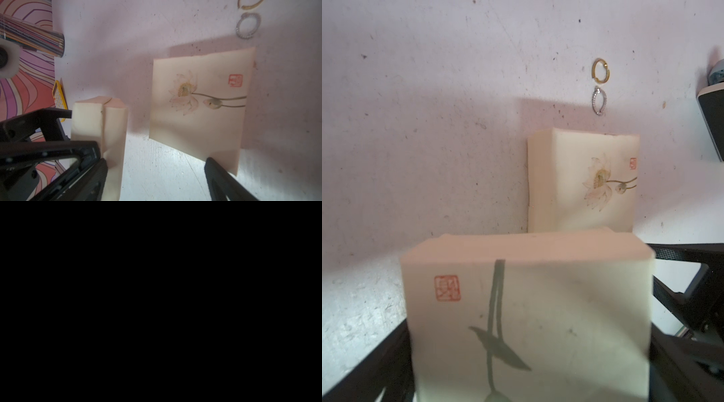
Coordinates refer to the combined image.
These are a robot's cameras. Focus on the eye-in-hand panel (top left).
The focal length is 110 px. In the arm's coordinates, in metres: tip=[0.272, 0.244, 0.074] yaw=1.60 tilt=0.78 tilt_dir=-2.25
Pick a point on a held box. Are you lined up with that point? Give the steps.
Held box: pixel (99, 121)
Where the gripper would land if lowered vertically: (187, 142)
Error right in the image ≈ -0.041 m
Error up in the image ≈ 0.033 m
Image right, in the arm's axes = (cos(yaw), sin(yaw)) = (cos(1.60), sin(1.60)) = (-0.029, 1.000)
Image up, in the arm's axes = (-sin(yaw), cos(yaw)) = (-1.000, -0.029)
Move = error right × image right + error up × image up = -0.041 × (-0.029, 1.000) + 0.033 × (-1.000, -0.029) = (-0.032, -0.042) m
Goal = tip + move = (0.272, 0.244) + (-0.032, -0.042) = (0.240, 0.202) m
Distance to move = √((-0.032)² + (-0.042)²) = 0.053 m
Lined up (within 0.02 m)? 0.053 ≥ 0.02, so no
